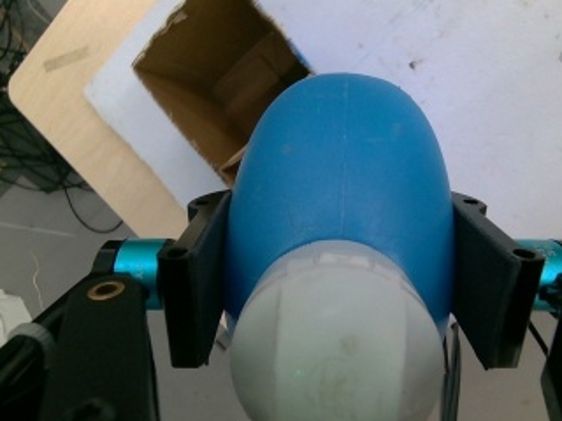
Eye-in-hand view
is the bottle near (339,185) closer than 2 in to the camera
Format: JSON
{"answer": false}
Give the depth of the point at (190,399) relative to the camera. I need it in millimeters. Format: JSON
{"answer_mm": 1358}
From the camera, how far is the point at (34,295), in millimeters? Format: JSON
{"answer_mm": 1360}
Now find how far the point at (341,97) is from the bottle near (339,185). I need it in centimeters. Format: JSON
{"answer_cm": 2.7}
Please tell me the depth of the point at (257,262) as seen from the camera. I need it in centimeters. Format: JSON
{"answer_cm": 8.8}
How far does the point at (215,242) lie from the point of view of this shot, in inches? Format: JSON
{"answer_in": 3.6}
